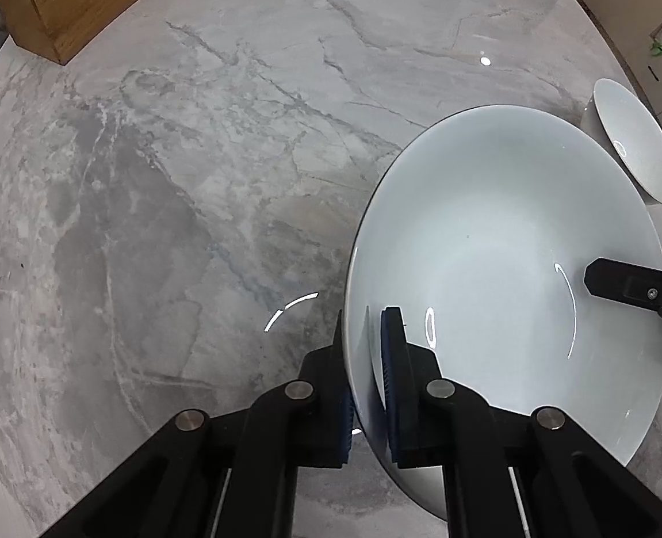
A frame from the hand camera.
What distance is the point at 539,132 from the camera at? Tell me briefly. Looks like 11.5 centimeters.
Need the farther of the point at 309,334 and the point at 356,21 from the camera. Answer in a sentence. The point at 356,21 sits farther back.
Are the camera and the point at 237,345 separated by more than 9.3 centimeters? Yes
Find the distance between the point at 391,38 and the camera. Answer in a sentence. I'd say 23.8 centimeters.
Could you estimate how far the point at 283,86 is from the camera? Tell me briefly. Around 21.3 centimeters.
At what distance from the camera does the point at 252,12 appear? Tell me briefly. About 22.8 centimeters.
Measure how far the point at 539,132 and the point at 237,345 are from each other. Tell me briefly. About 16.9 centimeters apart.
